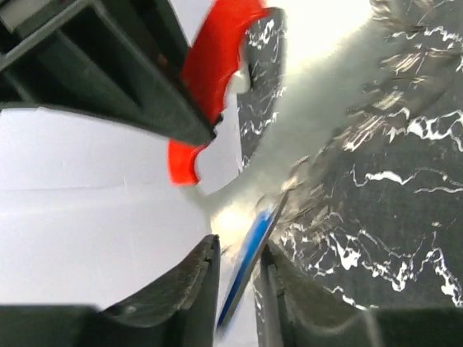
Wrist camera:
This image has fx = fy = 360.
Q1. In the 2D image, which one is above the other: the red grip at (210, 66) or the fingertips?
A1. The red grip at (210, 66).

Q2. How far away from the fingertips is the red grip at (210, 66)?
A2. 83 millimeters.

